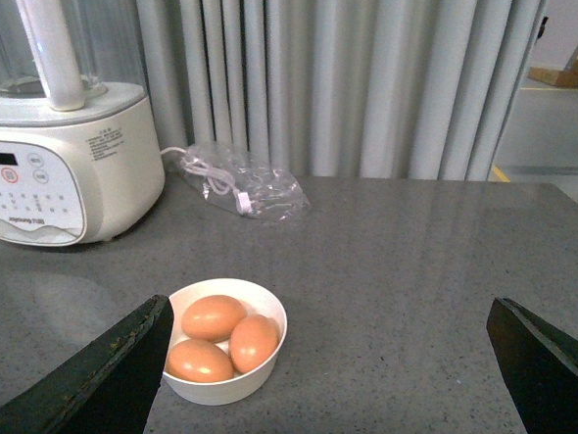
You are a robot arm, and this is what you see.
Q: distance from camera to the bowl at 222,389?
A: 29.2 cm
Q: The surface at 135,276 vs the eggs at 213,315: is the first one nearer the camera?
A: nope
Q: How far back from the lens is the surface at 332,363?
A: 35.3 cm
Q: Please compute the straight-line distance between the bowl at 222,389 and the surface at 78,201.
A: 28.7 cm
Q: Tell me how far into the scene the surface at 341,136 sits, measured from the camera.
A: 72.0 cm
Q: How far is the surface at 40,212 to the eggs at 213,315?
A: 26.1 cm
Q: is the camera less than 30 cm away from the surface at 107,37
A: nope
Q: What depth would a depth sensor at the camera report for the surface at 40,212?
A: 45.3 cm
